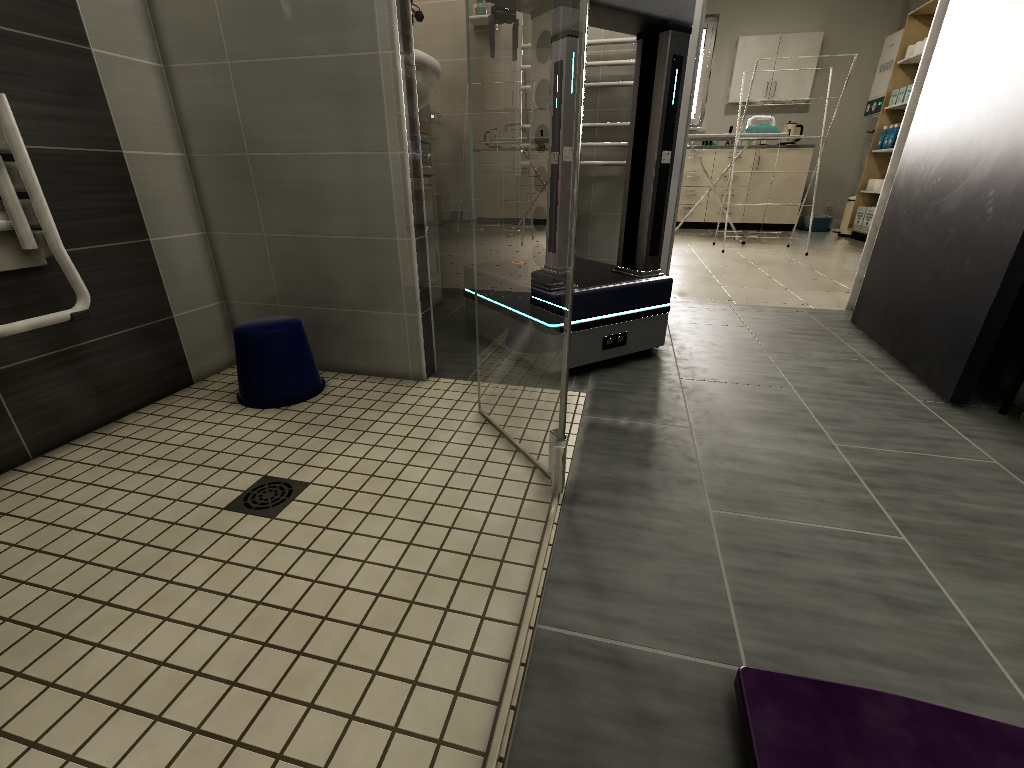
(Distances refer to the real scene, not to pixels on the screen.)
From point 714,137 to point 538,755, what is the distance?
14.737 feet

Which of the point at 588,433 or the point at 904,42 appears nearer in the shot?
the point at 588,433

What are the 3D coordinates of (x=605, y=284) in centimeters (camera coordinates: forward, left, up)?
(135.5, -27.5, 29.3)

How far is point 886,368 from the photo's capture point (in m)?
1.447

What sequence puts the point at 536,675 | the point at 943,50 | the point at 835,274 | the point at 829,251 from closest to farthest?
the point at 536,675
the point at 943,50
the point at 835,274
the point at 829,251

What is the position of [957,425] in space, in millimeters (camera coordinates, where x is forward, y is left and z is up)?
(1114, -1078, -100)

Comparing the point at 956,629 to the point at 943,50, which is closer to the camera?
the point at 956,629

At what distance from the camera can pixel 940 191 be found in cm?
137.9

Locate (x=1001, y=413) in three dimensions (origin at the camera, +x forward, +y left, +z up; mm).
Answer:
(1167, -1240, -75)

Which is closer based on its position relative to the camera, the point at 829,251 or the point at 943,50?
the point at 943,50

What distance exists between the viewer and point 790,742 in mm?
450

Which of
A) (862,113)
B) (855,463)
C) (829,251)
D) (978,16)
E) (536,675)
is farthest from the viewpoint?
(862,113)

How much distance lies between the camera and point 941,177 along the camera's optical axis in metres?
1.383

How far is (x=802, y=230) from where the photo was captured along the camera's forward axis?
5204 millimetres

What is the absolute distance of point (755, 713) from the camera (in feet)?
1.557

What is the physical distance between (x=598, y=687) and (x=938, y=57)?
212.4 centimetres

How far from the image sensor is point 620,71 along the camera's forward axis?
5.998 feet

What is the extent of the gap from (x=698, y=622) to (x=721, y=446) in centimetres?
49.4

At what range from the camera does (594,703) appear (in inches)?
20.65

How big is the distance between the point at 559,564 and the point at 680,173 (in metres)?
1.684

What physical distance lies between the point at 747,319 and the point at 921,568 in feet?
4.610

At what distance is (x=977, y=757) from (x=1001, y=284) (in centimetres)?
113.0

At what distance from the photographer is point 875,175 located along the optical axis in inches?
169.95
